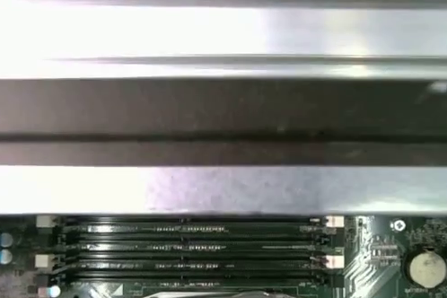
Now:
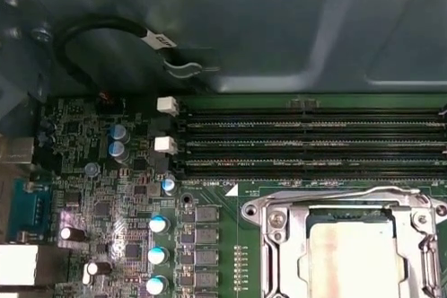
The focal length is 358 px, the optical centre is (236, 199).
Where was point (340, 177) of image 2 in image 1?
[215, 279]
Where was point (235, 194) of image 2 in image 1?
[120, 293]
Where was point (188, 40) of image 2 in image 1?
hidden
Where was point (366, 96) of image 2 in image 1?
hidden
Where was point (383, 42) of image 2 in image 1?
hidden
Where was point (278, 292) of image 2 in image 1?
out of view
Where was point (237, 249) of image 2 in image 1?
out of view
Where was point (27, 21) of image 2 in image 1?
out of view
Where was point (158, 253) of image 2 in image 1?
out of view
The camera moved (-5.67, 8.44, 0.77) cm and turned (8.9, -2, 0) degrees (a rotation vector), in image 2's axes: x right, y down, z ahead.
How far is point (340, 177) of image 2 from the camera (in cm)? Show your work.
In image 1: (215, 279)
Lens distortion: small
Without the rotation = (215, 279) rotated by (-8.9, 2, 0) degrees = (227, 340)
Parallax in y = 340 - 177 = 163 px
Pixels from centre = 340 - 199 = 141 px
Depth = (focal length * move down - pixels from centre * move ahead) / parallax = (358 * 8.44 - 141 * 0.77) / 163 = (3021.52 - 108.57) / 163 = 2912.95 / 163 = 17.9 cm
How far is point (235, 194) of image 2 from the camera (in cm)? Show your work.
In image 1: (120, 293)
Lens distortion: small
Without the rotation = (120, 293) rotated by (-8.9, 2, 0) degrees = (128, 354)
Parallax in y = 354 - 194 = 160 px
Pixels from centre = 354 - 199 = 155 px
Depth = (focal length * move down - pixels from centre * move ahead) / parallax = (358 * 8.44 - 155 * 0.77) / 160 = (3021.52 - 119.35) / 160 = 2902.17 / 160 = 18.1 cm
